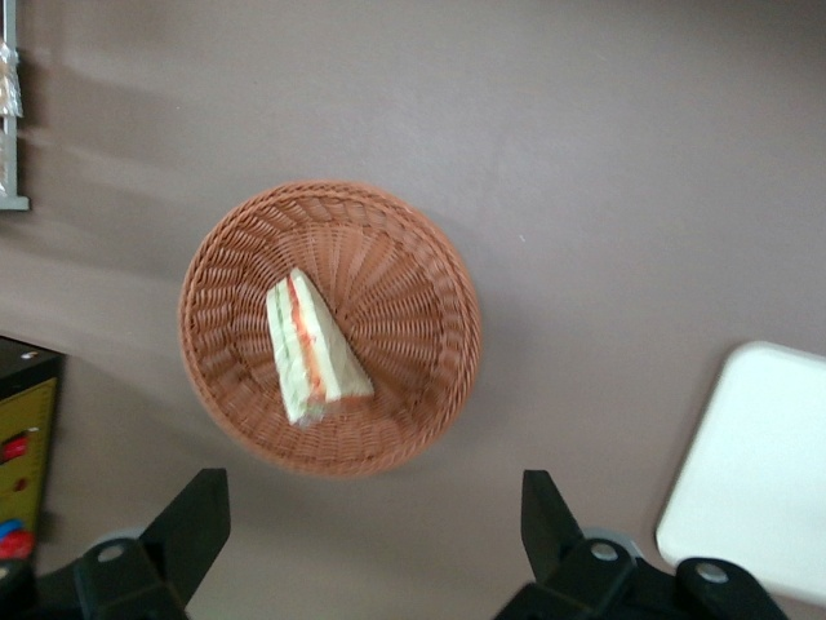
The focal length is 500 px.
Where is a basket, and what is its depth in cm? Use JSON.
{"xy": [413, 258], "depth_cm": 50.1}
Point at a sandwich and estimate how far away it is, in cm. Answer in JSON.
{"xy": [312, 349], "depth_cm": 43.8}
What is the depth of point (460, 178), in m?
0.496
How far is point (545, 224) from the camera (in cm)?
50.2
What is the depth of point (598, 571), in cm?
9.7
